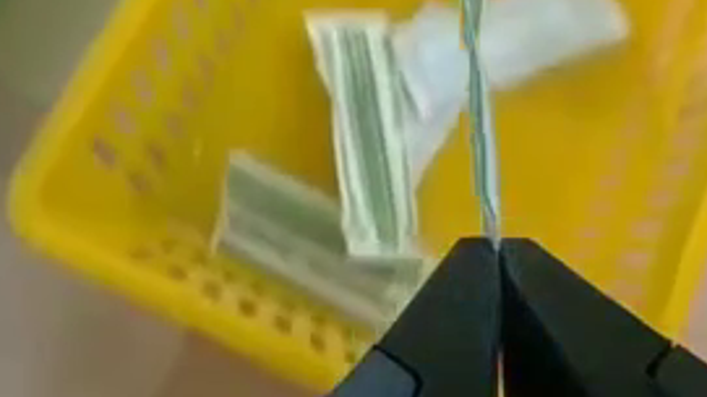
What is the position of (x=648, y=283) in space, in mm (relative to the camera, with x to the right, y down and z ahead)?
(57, 16, 161)

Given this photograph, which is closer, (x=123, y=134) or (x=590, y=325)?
(x=590, y=325)

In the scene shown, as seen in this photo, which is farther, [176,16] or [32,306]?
[32,306]

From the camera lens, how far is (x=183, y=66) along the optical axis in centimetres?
17.5

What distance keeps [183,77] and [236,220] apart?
35 mm

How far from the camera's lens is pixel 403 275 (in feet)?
0.65

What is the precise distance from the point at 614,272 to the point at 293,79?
8.7 centimetres

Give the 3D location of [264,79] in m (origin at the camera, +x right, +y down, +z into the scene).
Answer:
(-0.021, -0.029, 0.206)

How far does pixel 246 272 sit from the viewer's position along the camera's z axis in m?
0.19

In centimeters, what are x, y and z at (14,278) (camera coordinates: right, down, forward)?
(-7.3, 1.7, 19.4)

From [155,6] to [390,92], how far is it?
0.230ft

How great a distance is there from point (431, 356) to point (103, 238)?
0.298 ft

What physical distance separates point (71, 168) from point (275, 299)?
0.06 m

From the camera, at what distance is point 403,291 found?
19.7 cm

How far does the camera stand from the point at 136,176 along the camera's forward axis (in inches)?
7.09

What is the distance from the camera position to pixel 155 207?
0.638 ft

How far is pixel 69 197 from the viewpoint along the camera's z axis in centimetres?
15.1

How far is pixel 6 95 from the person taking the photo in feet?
0.65

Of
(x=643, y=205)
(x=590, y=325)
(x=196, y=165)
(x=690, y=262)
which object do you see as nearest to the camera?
(x=590, y=325)

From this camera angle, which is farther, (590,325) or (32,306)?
(32,306)

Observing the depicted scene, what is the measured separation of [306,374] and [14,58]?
0.11 m

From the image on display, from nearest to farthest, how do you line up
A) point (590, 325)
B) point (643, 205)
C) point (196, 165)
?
point (590, 325)
point (643, 205)
point (196, 165)

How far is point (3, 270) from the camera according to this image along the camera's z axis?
0.19 meters
